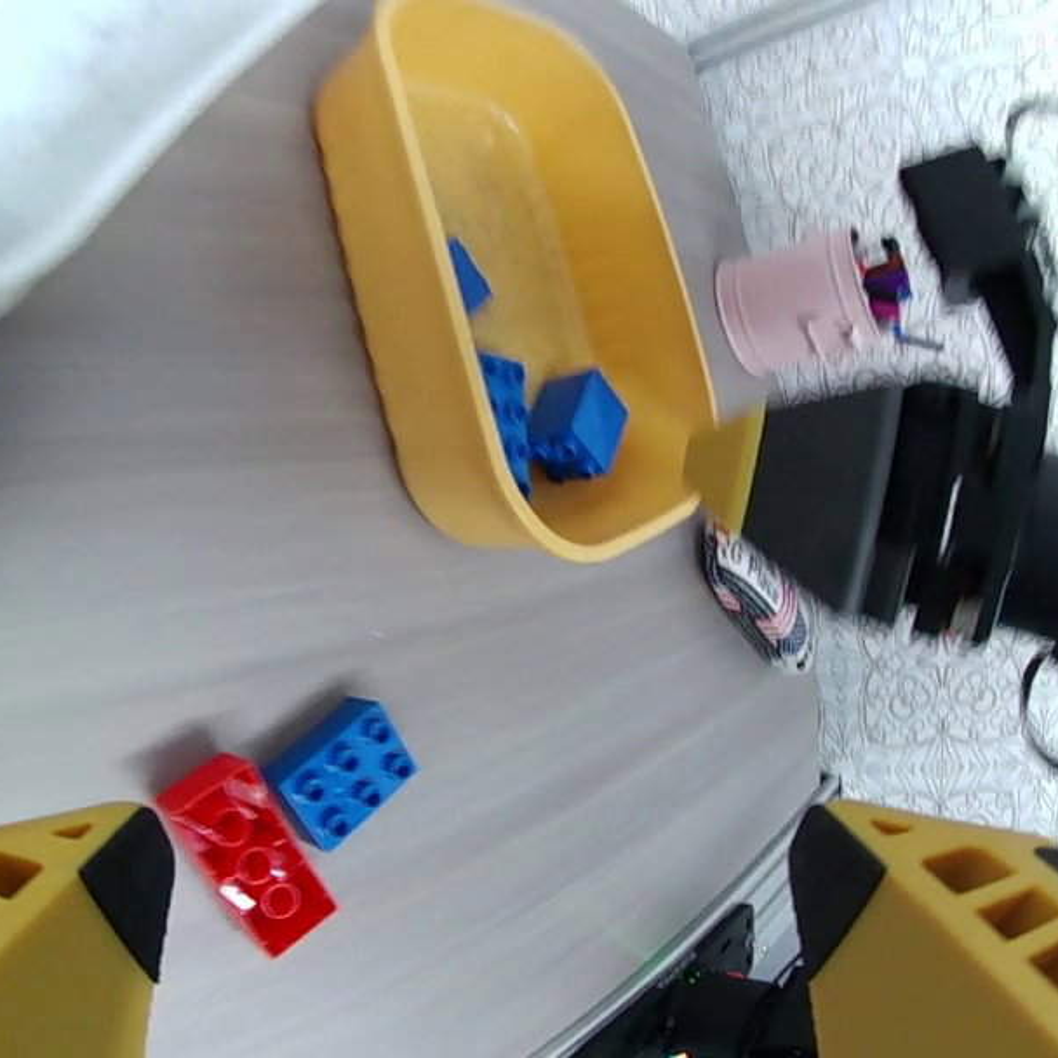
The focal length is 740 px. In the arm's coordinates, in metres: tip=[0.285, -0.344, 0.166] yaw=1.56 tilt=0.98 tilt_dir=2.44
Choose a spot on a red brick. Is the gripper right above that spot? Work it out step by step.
Red brick: pixel (249, 855)
Spot straight below the gripper: (113, 747)
Offset right in the picture ≈ 0.037 m
Offset up in the picture ≈ -0.032 m
Picture right, in the arm's axes = (cos(yaw), sin(yaw)) = (cos(1.56), sin(1.56)) = (0.011, 1.000)
Picture up, in the arm's axes = (-sin(yaw), cos(yaw)) = (-1.000, 0.011)
Move = offset right * picture right + offset up * picture up = 0.037 * (0.011, 1.000) + (-0.032) * (-1.000, 0.011) = (0.032, 0.037) m
Target = tip + move = (0.285, -0.344) + (0.032, 0.037) = (0.317, -0.307) m
Length of the move = sqrt(0.032^2 + 0.037^2) = 0.049 m
Lined up (within 0.02 m)? 0.049 >= 0.02, so no
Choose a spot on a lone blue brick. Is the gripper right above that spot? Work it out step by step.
Lone blue brick: pixel (340, 770)
Spot straight below the gripper: (113, 747)
Offset right in the picture ≈ 0.070 m
Offset up in the picture ≈ -0.005 m
Picture right, in the arm's axes = (cos(yaw), sin(yaw)) = (cos(1.56), sin(1.56)) = (0.011, 1.000)
Picture up, in the arm's axes = (-sin(yaw), cos(yaw)) = (-1.000, 0.011)
Move = offset right * picture right + offset up * picture up = 0.070 * (0.011, 1.000) + (-0.005) * (-1.000, 0.011) = (0.006, 0.070) m
Target = tip + move = (0.285, -0.344) + (0.006, 0.070) = (0.291, -0.274) m
Length of the move = sqrt(0.006^2 + 0.070^2) = 0.070 m
Lined up (within 0.02 m)? 0.070 >= 0.02, so no
